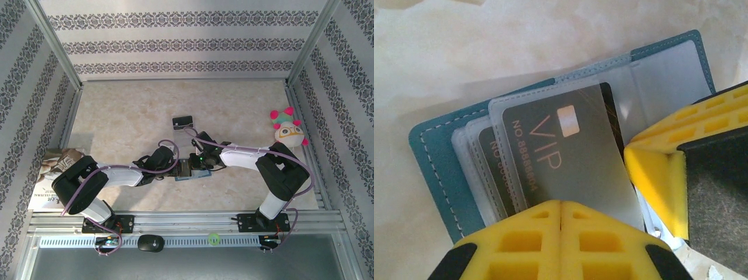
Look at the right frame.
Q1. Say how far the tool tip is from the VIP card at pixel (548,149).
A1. 2 cm

